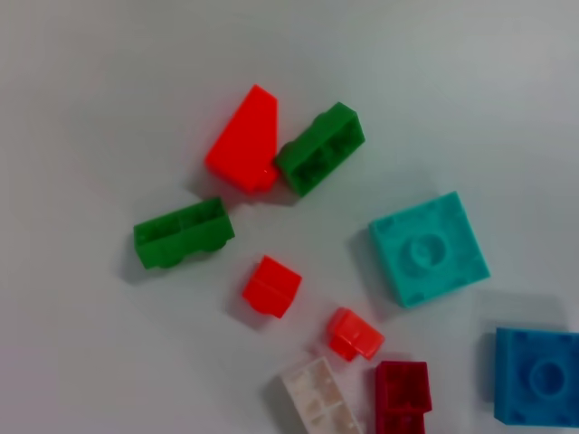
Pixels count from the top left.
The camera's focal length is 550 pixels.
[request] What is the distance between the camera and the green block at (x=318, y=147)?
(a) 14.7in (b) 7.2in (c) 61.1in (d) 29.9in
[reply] b
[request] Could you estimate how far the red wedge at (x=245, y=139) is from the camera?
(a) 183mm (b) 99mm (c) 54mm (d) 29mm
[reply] a
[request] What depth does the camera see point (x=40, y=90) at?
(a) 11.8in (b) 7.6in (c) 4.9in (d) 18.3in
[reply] b
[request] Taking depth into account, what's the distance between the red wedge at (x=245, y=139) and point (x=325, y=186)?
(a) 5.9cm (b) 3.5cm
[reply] b
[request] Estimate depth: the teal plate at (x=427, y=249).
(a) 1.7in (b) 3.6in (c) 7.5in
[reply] c
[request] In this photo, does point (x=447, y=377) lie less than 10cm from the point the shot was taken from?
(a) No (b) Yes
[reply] a
